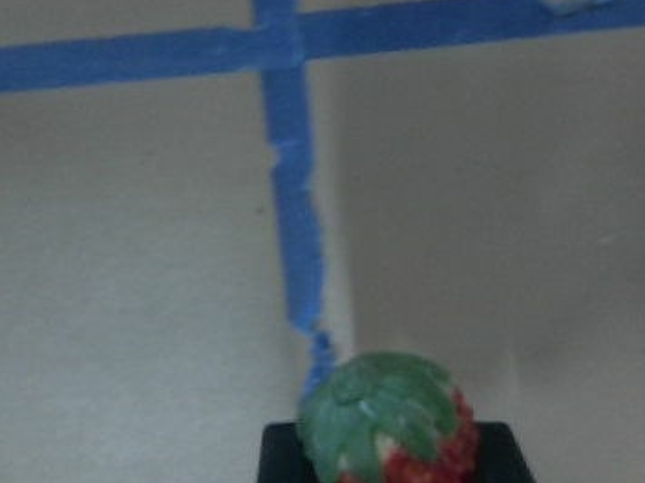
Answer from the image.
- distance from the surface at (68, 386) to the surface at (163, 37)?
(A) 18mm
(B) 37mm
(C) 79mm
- C
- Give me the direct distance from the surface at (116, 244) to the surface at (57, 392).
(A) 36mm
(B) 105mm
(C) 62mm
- A
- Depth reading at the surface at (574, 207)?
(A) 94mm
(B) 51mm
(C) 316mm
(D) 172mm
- D
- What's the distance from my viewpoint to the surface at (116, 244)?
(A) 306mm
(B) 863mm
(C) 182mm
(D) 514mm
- C
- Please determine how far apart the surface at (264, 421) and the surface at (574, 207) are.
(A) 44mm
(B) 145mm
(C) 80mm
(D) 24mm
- C
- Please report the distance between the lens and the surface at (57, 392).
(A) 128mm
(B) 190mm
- B
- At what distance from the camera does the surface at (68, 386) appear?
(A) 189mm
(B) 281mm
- A
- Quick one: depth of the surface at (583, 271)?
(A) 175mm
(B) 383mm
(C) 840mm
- A
